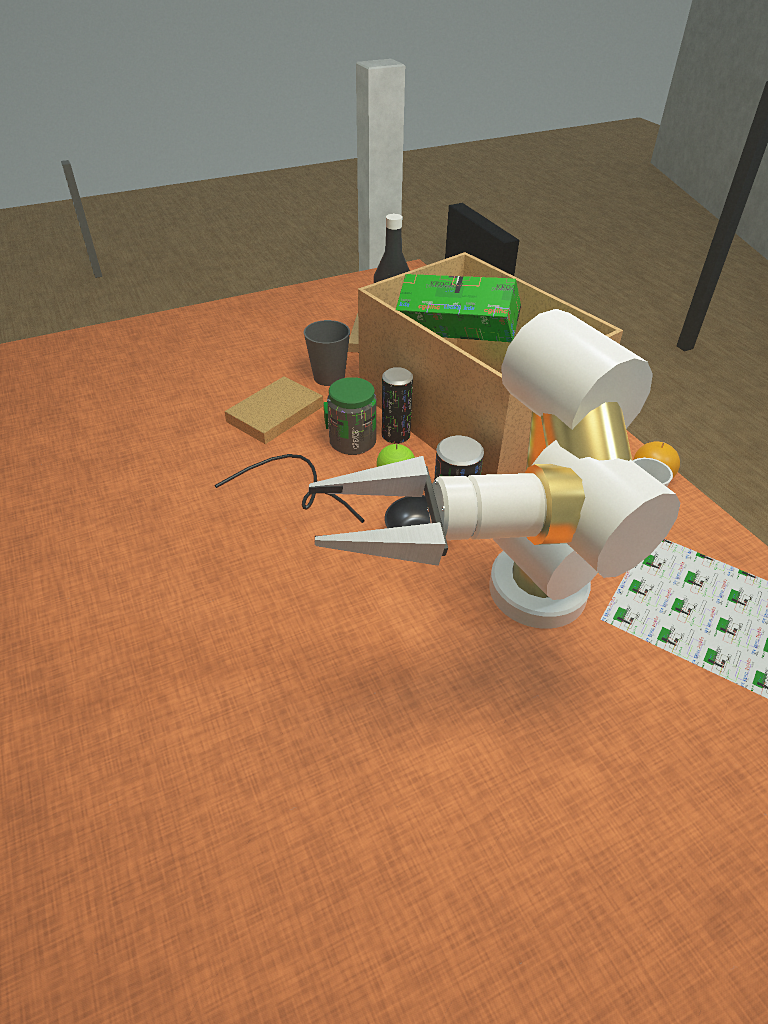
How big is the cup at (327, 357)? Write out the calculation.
Real size ≈ 13.0 cm
Edge pixels: (327, 320), (327, 385)
Apparent size = 385 - 320 = 65 px
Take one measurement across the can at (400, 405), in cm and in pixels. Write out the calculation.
Real size ≈ 5.1 cm
Edge pixels: (382, 405), (411, 405)
Apparent size = 411 - 382 = 29 px
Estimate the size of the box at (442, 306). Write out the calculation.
Real size ≈ 20.4 cm
Edge pixels: (397, 305), (519, 310)
Apparent size = √((519 - 397)² + (310 - 305)²) = 122 px
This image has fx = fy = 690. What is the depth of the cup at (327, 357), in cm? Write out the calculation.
Depth = focal length × real size / apparent size = 690 × 13.0 / 65 = 138.0 cm
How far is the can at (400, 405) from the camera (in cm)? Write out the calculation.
Depth = focal length × real size / apparent size = 690 × 5.1 / 29 = 121.3 cm
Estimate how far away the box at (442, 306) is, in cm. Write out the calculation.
Depth = focal length × real size / apparent size = 690 × 20.4 / 122 = 115.4 cm
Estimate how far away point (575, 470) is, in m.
0.69
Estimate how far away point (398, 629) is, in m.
0.96
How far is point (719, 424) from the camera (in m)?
2.90
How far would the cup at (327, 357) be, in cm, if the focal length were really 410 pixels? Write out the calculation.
Depth = focal length × real size / apparent size = 410 × 13.0 / 65 = 82.0 cm
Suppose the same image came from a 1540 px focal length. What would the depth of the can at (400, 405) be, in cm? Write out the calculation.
Depth = focal length × real size / apparent size = 1540 × 5.1 / 29 = 270.8 cm
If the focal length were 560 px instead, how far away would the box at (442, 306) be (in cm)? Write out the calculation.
Depth = focal length × real size / apparent size = 560 × 20.4 / 122 = 93.6 cm
